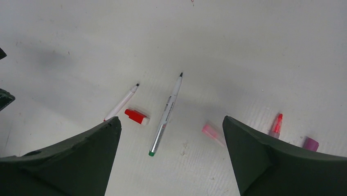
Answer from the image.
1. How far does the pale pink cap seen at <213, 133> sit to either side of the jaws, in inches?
2.2 to the right
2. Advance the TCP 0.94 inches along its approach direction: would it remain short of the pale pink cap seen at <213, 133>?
Yep
